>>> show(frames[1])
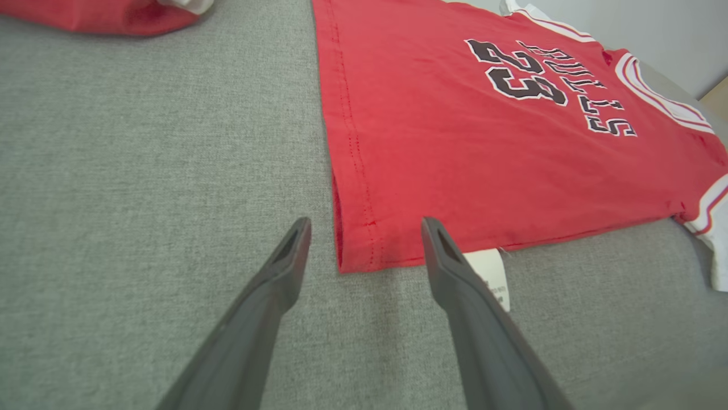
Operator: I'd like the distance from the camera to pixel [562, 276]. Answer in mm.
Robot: 152 mm.
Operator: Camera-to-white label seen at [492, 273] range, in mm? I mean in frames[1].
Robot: 130 mm.
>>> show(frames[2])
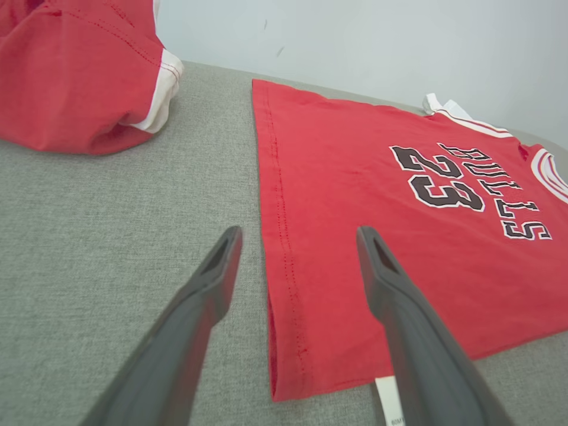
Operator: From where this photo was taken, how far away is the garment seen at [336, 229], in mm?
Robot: 202 mm.
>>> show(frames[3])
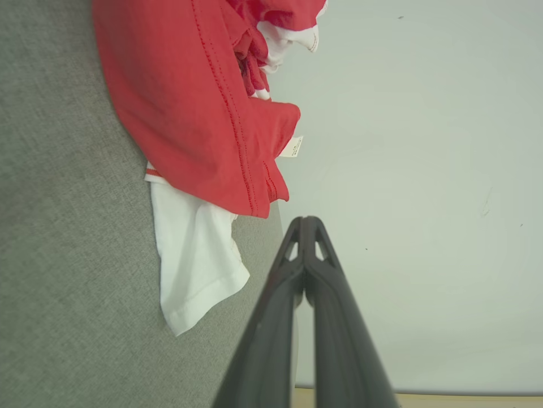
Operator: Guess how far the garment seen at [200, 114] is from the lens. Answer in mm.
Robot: 158 mm.
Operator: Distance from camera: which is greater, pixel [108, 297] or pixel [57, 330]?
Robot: Pixel [108, 297].
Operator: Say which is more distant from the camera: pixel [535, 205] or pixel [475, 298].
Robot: Pixel [475, 298].
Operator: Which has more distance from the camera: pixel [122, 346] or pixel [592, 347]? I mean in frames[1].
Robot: Pixel [592, 347].
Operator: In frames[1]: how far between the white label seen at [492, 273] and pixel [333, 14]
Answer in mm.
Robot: 234 mm.
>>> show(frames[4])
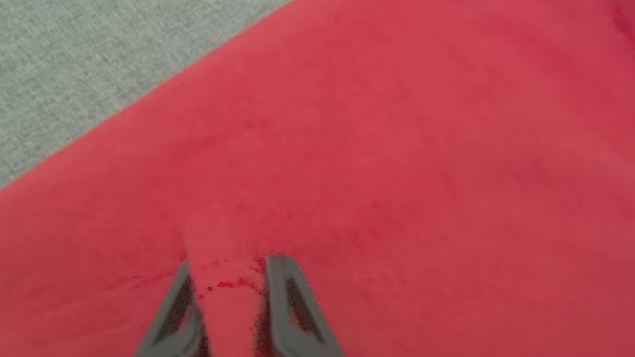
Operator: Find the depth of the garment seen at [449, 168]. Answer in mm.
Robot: 132 mm.
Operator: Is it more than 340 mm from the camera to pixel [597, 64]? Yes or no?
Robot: No.
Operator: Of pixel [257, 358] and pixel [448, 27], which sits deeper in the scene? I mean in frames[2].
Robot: Pixel [448, 27].
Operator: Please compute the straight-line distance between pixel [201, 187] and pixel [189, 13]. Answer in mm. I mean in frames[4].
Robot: 58 mm.
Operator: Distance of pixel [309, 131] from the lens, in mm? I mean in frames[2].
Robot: 283 mm.
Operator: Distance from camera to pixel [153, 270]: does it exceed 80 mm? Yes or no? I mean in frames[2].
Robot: Yes.
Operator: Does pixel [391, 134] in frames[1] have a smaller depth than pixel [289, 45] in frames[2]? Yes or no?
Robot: Yes.
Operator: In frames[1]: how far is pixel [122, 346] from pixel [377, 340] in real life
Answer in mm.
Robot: 95 mm.
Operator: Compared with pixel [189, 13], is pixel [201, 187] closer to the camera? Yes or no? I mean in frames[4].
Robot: Yes.
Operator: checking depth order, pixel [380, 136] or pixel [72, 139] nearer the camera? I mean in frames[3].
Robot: Pixel [72, 139].
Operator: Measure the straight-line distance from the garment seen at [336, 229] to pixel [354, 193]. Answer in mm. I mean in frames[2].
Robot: 45 mm.
